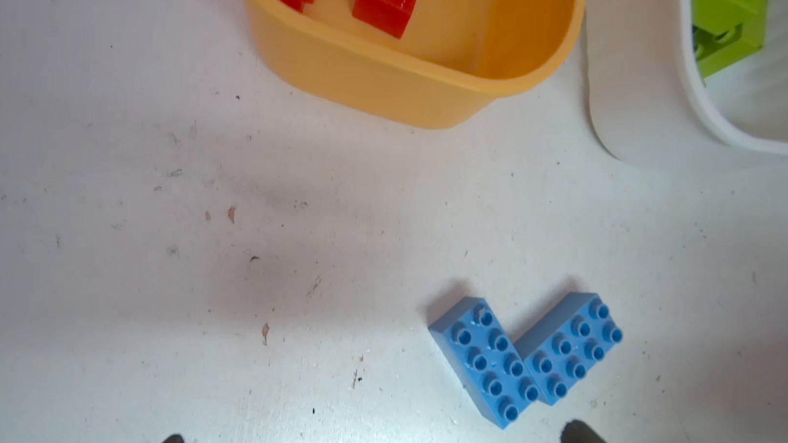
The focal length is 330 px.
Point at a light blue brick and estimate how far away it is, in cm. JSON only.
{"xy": [569, 342], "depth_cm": 18.9}
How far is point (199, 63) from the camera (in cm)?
17.9
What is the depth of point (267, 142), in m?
0.184
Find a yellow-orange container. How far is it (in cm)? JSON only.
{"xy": [491, 36], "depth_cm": 20.3}
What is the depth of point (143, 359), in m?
0.169
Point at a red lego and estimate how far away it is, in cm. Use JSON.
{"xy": [384, 8], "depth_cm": 18.2}
